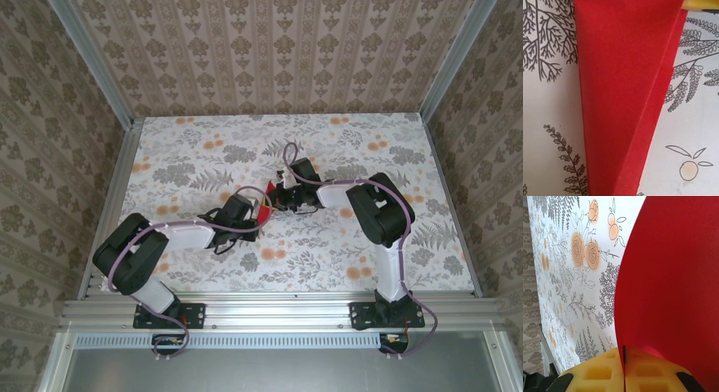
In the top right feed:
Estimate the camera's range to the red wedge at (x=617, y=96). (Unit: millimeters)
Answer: I'd say 84mm.
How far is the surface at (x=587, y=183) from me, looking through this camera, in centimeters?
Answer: Roughly 9.4cm from the viewpoint.
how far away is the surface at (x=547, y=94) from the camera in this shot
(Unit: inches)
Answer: Depth: 3.7in.
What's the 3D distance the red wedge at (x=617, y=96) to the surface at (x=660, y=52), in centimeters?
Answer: About 1.8cm.
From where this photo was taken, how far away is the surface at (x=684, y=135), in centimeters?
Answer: Roughly 11.3cm from the viewpoint.
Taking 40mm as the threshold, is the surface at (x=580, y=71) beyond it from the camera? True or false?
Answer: true
